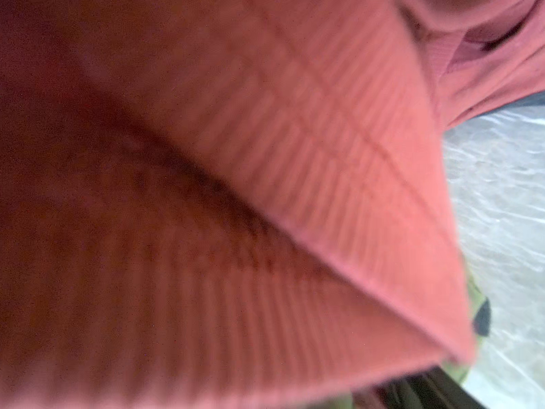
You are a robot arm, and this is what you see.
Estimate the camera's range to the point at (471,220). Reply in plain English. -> The range from the camera to the point at (471,220) is 12.5 cm.
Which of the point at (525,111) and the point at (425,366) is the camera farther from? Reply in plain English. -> Ranking the point at (525,111) and the point at (425,366) by depth, the farther comes out as the point at (525,111).
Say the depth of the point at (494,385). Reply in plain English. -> The camera is separated from the point at (494,385) by 10.8 cm.
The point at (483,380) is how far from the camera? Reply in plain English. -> In this image, the depth of the point at (483,380) is roughly 11.0 cm.
